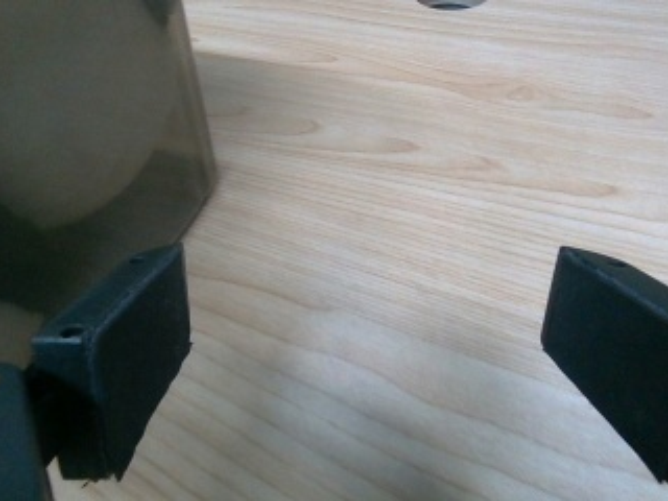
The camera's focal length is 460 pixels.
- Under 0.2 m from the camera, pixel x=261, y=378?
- Yes
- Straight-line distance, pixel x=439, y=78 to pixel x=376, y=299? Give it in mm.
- Approximately 146 mm.
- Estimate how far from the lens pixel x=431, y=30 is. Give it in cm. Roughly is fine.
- Close to 28 cm.
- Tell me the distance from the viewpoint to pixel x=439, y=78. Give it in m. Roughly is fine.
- 0.25 m, roughly.
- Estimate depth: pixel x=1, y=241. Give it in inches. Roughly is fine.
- The camera is 4 in from pixel x=1, y=241.
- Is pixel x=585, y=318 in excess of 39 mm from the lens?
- Yes
